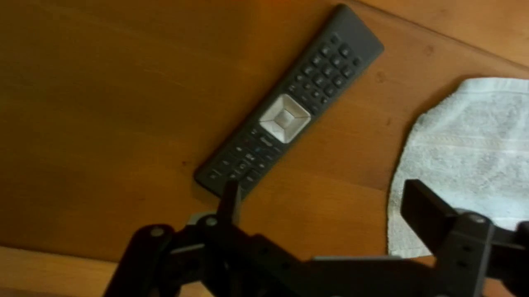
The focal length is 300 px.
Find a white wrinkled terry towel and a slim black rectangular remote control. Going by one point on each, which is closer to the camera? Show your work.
White wrinkled terry towel: at (465, 154), depth ~ 30.7 cm
Slim black rectangular remote control: at (346, 48), depth ~ 23.6 cm
Depths: 23.6 < 30.7
Closer: slim black rectangular remote control
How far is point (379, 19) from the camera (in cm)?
24.8
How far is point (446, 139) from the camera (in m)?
0.298
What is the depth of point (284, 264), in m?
0.085
